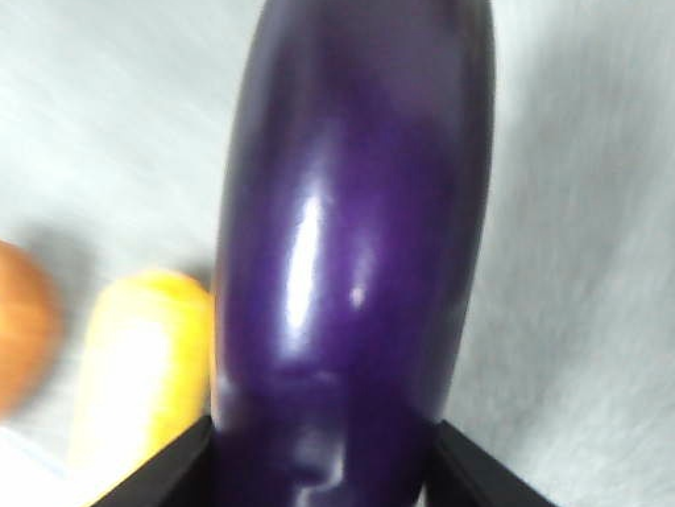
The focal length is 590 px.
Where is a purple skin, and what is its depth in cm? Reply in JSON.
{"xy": [356, 174], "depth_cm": 7.7}
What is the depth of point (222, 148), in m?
0.255
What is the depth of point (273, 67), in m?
0.083
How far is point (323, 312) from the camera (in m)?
0.081
